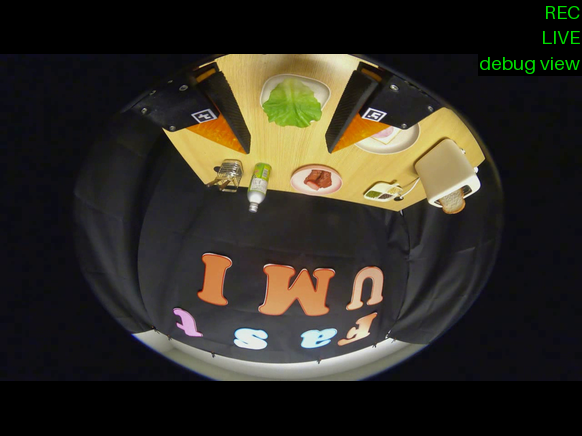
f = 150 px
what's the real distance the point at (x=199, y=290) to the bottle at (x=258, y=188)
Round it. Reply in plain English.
In the real scene, the point at (x=199, y=290) and the bottle at (x=258, y=188) are separated by 0.68 meters, point to point.

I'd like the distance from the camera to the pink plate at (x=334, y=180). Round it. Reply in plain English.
The picture puts the pink plate at (x=334, y=180) at a depth of 0.57 meters.

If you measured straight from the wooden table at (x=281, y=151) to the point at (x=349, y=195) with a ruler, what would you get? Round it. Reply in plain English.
Going straight from the wooden table at (x=281, y=151) to the point at (x=349, y=195) covers 0.43 meters.

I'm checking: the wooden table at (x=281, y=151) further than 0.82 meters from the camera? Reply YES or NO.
NO

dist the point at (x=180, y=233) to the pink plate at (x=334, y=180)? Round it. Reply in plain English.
As the crow flies, the point at (x=180, y=233) to the pink plate at (x=334, y=180) is 0.82 meters.

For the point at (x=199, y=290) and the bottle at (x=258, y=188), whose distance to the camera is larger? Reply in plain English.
Checking the point at (x=199, y=290) against the bottle at (x=258, y=188), the farther from the camera turns out to be the point at (x=199, y=290).

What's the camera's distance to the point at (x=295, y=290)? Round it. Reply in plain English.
In this image, the depth of the point at (x=295, y=290) is roughly 0.66 meters.

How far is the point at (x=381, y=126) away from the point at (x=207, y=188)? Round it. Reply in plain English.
Going straight from the point at (x=381, y=126) to the point at (x=207, y=188) covers 0.88 meters.

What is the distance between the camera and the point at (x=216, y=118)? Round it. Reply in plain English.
In this image, the depth of the point at (x=216, y=118) is roughly 0.07 meters.

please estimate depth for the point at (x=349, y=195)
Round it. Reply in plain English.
In this image, the depth of the point at (x=349, y=195) is roughly 0.69 meters.

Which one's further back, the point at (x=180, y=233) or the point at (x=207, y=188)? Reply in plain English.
Of the point at (x=180, y=233) and the point at (x=207, y=188), the camera is farther from the point at (x=207, y=188).

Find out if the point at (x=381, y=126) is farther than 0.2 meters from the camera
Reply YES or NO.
NO

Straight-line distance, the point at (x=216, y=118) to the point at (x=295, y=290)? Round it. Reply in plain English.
The point at (x=216, y=118) and the point at (x=295, y=290) are 0.79 meters apart.

